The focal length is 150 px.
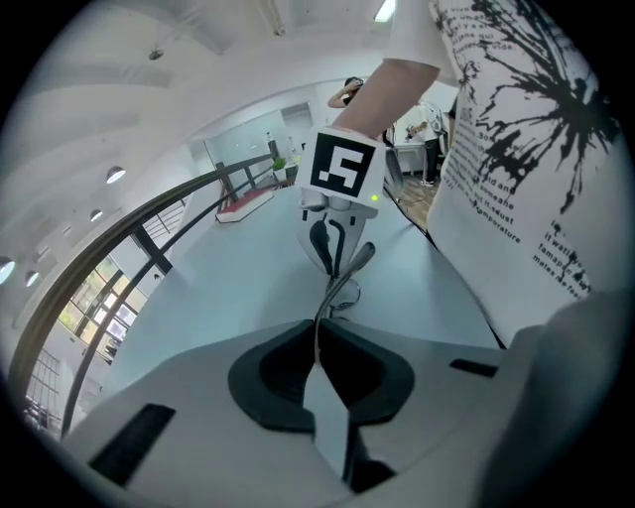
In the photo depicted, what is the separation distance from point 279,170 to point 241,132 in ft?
14.096

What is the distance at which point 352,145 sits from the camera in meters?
0.109

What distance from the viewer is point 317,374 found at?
0.465ft

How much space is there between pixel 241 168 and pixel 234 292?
1.627m

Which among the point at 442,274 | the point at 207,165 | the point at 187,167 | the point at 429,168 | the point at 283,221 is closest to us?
the point at 442,274

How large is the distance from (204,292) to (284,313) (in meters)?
0.224

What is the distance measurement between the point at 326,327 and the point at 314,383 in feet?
0.347

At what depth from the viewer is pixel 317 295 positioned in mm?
233

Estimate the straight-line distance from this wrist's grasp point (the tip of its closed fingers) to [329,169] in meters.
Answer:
0.131

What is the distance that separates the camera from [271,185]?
1280 millimetres

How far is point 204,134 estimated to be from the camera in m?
3.125

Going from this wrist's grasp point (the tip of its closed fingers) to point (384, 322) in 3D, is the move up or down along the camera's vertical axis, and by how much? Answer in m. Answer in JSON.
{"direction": "down", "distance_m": 0.041}

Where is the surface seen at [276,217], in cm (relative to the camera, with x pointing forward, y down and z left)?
(53.5, -11.8, 14.7)

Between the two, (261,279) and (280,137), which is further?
(280,137)

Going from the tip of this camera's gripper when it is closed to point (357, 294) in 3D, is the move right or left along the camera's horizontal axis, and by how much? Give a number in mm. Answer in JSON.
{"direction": "right", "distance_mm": 55}

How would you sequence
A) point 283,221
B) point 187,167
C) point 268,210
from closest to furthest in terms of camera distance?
point 283,221 → point 268,210 → point 187,167

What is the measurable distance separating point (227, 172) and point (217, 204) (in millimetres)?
372

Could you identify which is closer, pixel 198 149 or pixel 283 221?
pixel 283 221

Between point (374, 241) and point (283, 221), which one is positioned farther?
point (283, 221)

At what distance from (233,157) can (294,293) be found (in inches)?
221.13

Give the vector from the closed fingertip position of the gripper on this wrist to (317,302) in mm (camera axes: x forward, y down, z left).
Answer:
(113, 28, 7)

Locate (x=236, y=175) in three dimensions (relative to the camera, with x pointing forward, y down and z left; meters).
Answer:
(3.771, -2.160, 2.297)

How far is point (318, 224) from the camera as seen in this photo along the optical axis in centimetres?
21.1

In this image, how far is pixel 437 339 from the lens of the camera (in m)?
0.132

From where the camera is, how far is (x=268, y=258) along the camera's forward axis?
1.129ft

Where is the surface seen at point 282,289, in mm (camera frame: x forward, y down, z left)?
(259, 71, 61)

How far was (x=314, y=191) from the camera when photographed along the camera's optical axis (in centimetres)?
15.7
